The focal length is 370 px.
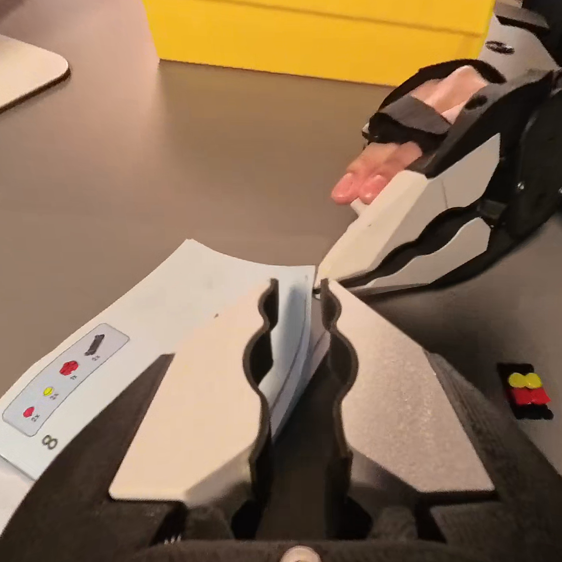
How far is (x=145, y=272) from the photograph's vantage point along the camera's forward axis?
0.211m

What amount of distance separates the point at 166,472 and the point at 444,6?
1.260 feet

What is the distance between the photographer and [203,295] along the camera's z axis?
0.195m

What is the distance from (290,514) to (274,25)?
363 millimetres

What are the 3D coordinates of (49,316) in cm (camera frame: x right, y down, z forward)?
(-11.4, 1.9, 18.9)

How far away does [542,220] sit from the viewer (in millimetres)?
202

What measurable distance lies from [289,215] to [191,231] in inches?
2.50

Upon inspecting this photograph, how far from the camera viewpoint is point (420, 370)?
8.7cm

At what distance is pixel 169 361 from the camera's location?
0.092m

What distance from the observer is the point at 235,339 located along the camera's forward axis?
0.329ft

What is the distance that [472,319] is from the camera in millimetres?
204

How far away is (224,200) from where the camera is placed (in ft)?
0.832

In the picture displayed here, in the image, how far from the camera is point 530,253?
0.242 meters

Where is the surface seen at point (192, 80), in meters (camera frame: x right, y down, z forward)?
(-0.077, -0.173, 0.351)

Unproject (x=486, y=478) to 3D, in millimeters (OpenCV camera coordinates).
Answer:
(37, 36, 60)
